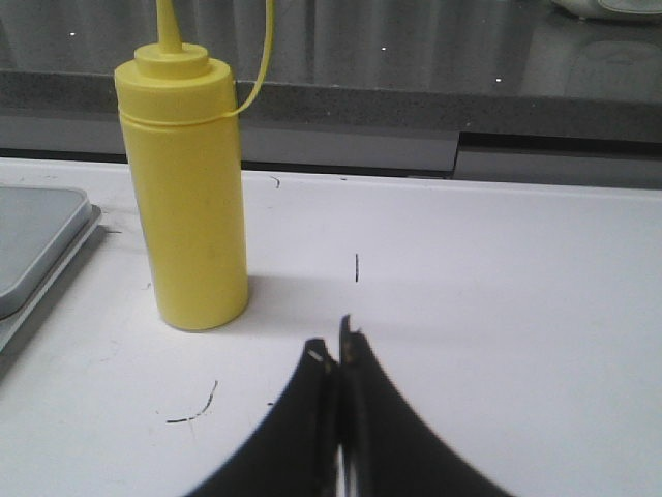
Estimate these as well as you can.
[request] Determine whether the scale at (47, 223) is positioned to the right of the gripper in the frame.
[reply] No.
[request] Is the bottle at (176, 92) at a distance of less than 0.15 meters from the tips of the gripper fingers?
[reply] No.
[request] How far past the fingertips, in the pointing direction, is the scale?
[reply] 0.25 meters.
